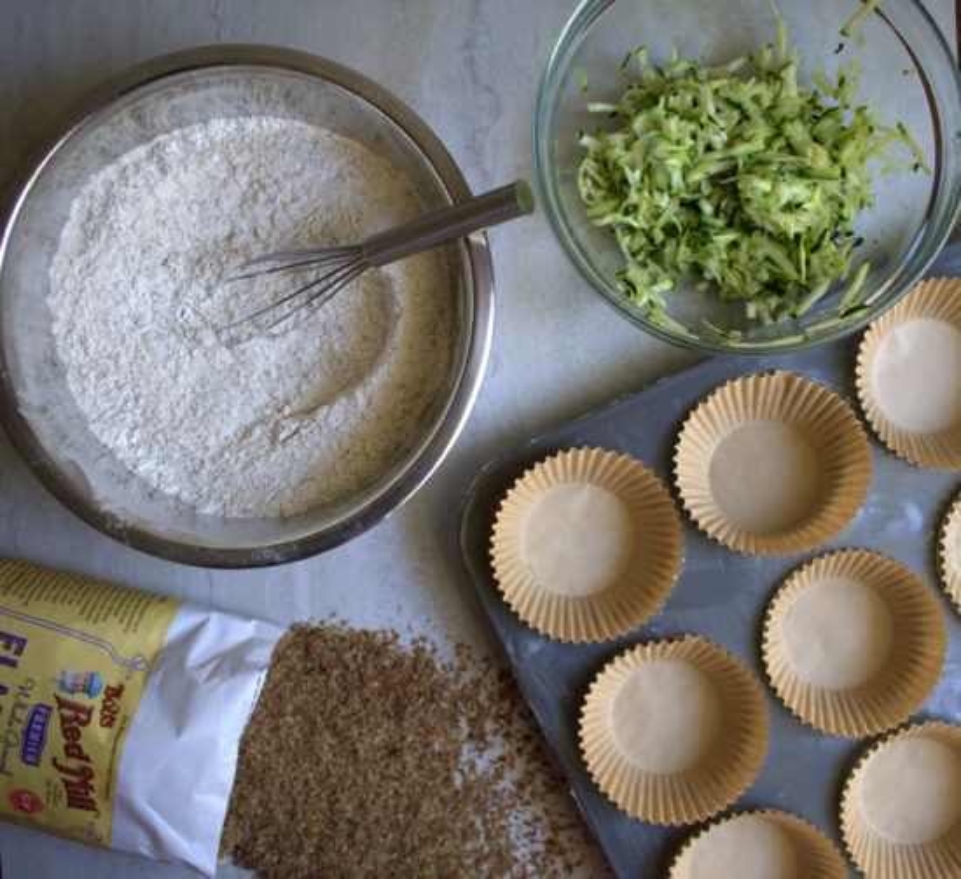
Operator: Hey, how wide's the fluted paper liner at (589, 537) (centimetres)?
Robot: 8.0cm
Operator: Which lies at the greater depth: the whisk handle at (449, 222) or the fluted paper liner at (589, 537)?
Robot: the fluted paper liner
